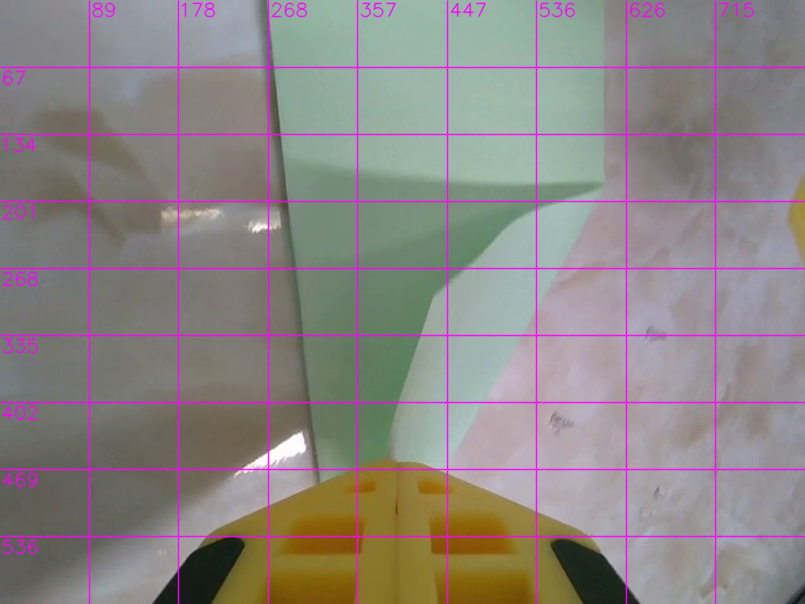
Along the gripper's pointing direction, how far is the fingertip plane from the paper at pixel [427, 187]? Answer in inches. 1.8
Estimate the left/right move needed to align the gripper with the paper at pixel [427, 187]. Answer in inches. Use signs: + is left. -0.3
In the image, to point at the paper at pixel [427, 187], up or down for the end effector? up
